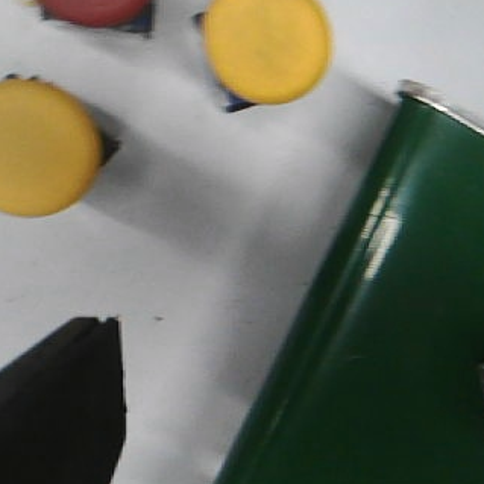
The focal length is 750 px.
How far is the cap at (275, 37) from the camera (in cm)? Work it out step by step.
Physical span ≈ 3.7 cm
Endpoints: (204, 37), (330, 37)
Span in the image = 330 - 204 = 126 px
Distance = focal length * physical span / span in the image = 750 * 3.7 / 126 = 22.0 cm
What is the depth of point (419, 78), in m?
0.31
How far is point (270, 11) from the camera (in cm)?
21.8
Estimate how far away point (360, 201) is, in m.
0.24
